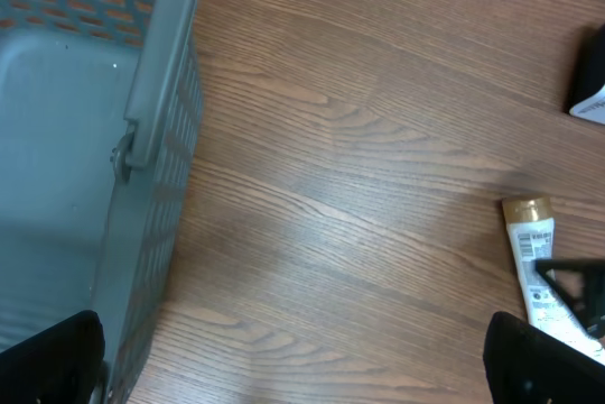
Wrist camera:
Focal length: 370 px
[request] How much higher or lower than the tool line is the basket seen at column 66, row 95, as seen by the wrist camera? Measure in centimeters. Use a full sentence.
[reply] In the gripper's frame, the basket sits relative to its pointing line, up or down, at 0.2 cm up.
[request] Determine whether the gold cap is positioned to the right of the gripper in the frame.
[reply] yes
[request] Determine if the end effector, advanced 10 cm along its pointing direction, would still be short of the basket.
[reply] yes
[request] Tell me whether the basket is left or right of the end effector. Use a full sentence.
[reply] The side of the gripper that the basket is on is the left.
